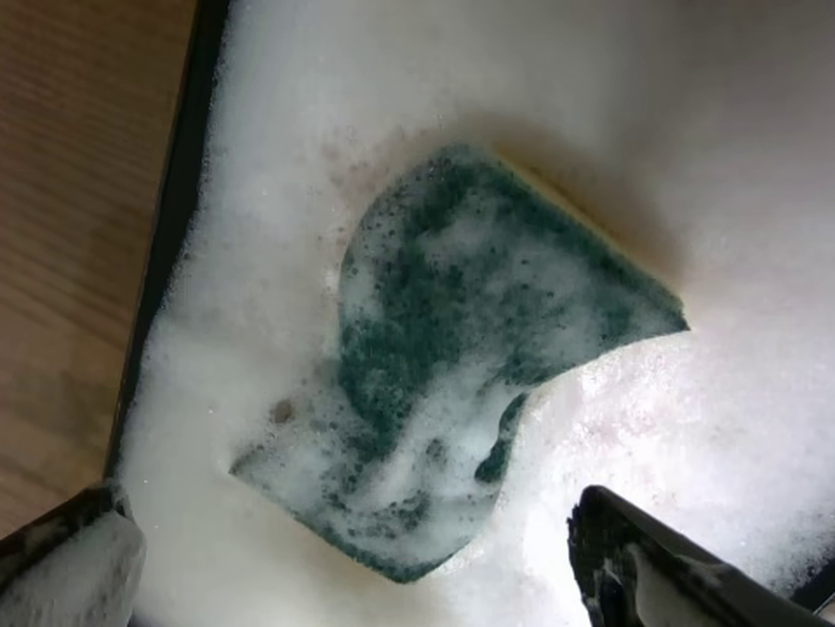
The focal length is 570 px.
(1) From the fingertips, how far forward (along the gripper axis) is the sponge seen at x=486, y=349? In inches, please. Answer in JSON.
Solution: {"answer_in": 2.9}
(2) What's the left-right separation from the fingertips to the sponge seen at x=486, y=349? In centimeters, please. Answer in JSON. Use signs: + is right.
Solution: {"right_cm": 4.0}
